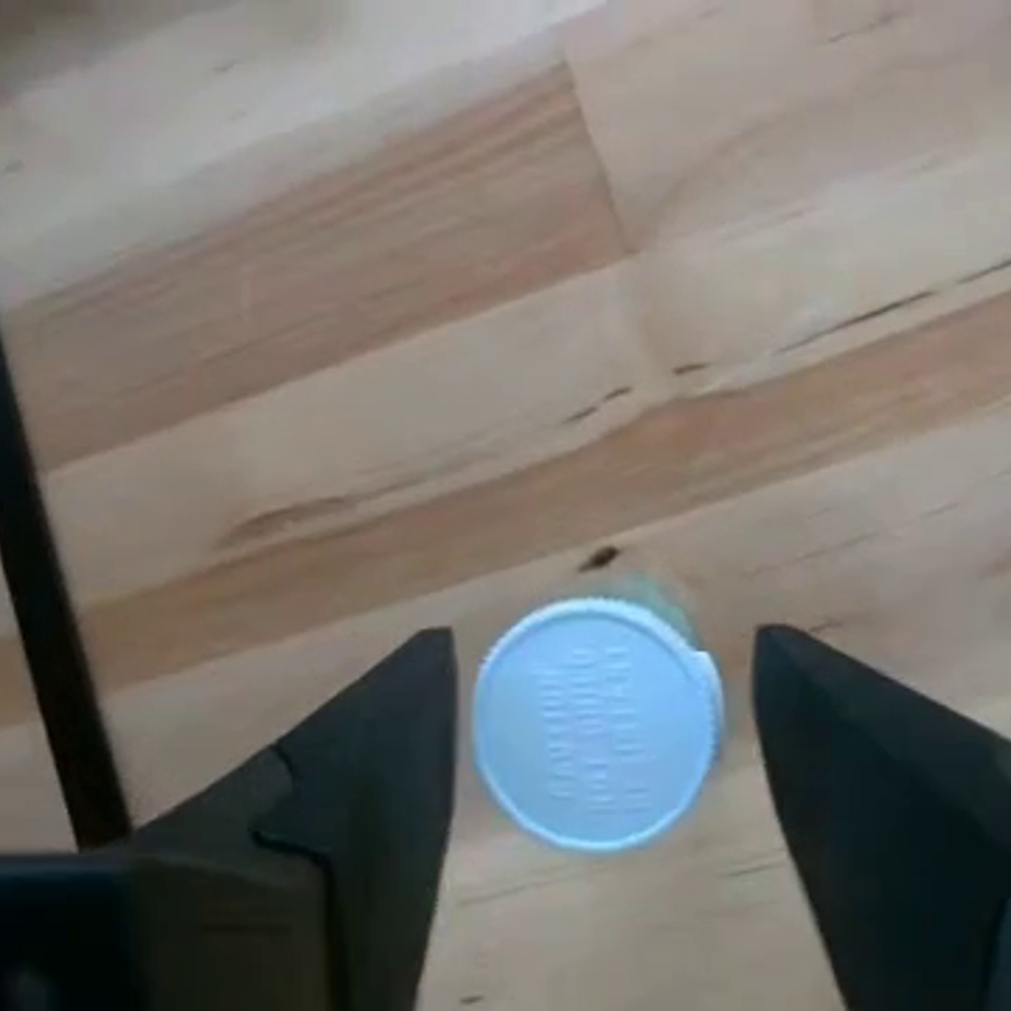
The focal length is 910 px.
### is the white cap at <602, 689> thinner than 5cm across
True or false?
True

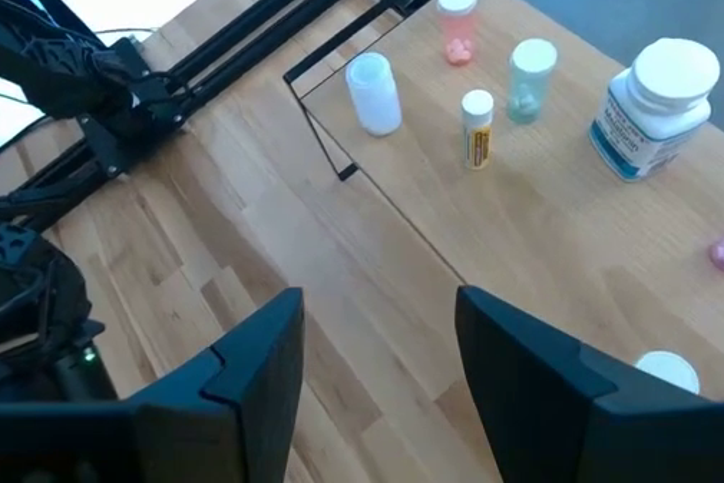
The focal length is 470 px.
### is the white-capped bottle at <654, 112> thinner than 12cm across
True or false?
True

